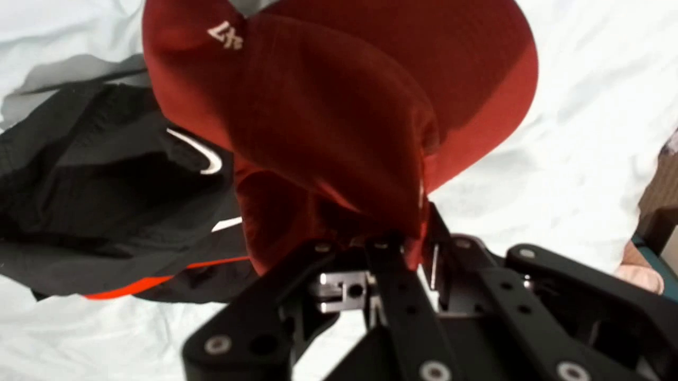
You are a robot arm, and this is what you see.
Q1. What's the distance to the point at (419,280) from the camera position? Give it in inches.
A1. ~4.0 inches.

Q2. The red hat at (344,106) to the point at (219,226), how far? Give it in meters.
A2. ~0.231 meters.

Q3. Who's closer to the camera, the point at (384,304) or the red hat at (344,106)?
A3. The point at (384,304).

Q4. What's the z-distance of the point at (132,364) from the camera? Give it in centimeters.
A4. ~69.9 centimeters.

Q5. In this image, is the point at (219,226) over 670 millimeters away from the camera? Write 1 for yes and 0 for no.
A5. 0

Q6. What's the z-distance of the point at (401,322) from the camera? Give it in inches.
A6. ~3.3 inches.

